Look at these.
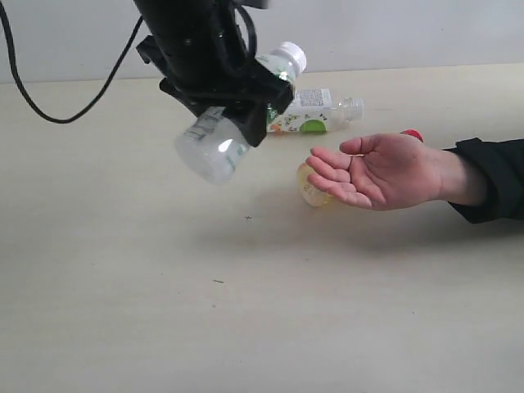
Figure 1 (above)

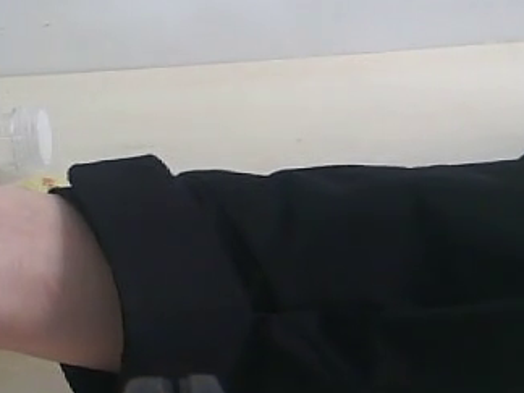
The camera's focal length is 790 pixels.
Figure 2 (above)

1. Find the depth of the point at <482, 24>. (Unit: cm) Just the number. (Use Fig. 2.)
71.4
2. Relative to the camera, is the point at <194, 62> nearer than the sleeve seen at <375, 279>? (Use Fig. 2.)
no
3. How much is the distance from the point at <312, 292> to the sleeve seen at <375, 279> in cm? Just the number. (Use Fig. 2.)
2.6
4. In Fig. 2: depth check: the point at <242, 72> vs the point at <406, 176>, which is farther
point at <242, 72>
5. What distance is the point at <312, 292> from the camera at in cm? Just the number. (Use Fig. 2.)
27.4
